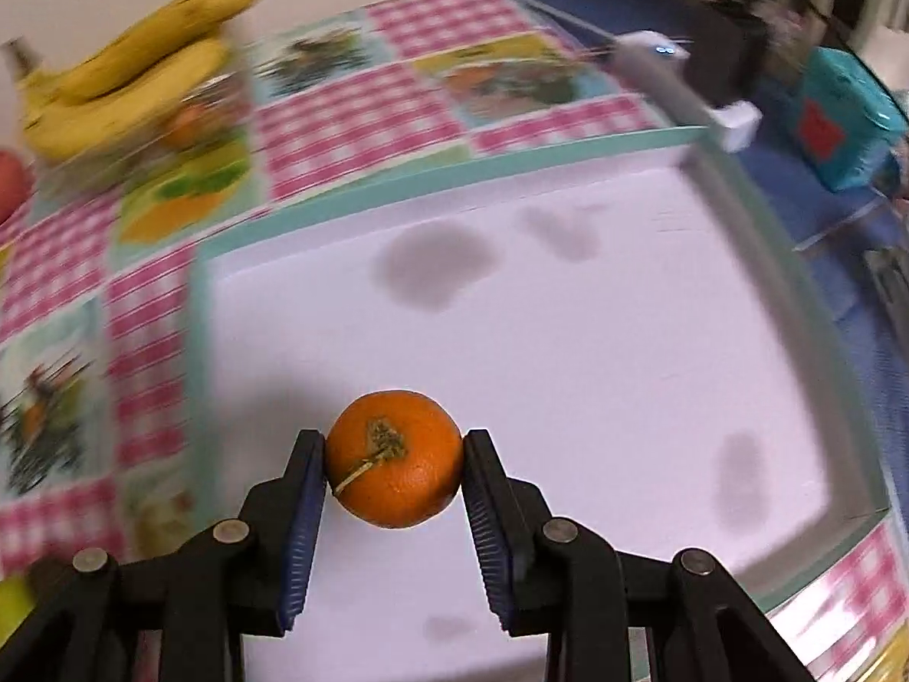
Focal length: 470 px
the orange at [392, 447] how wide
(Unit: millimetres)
32 millimetres
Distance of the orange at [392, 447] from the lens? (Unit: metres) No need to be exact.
0.10 metres
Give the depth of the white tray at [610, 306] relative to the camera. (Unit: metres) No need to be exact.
0.20 metres
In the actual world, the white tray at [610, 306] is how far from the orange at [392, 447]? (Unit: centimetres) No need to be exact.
15 centimetres
